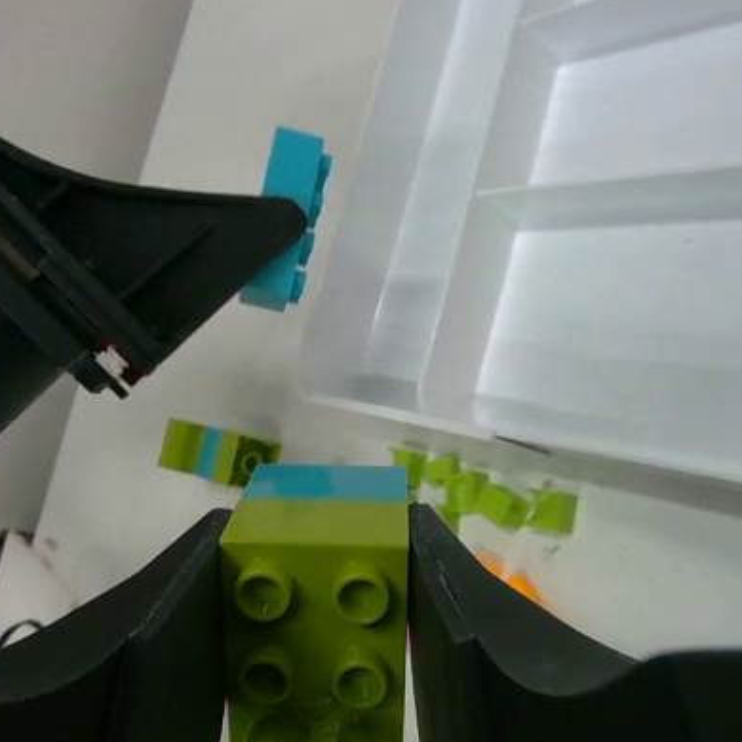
On a round trip from its current spot to the lime green lego at (499, 505) and back, does the gripper's outbound leg head left in the camera view?
no
To make 'the lime green brick at (312, 567) is ___ the camera than the lime green lego at (499, 505)' true, which would you put in the blank, farther from or closer to?
closer to
Project the centers of the lime green brick at (312, 567) and the lime green lego at (499, 505) onto the image's horizontal axis. Which end of the resulting interval, left or right, comes from the lime green lego at (499, 505)?
right
When painting this scene from back to front, would the lime green brick at (312, 567) be painted after the lime green lego at (499, 505)?
yes
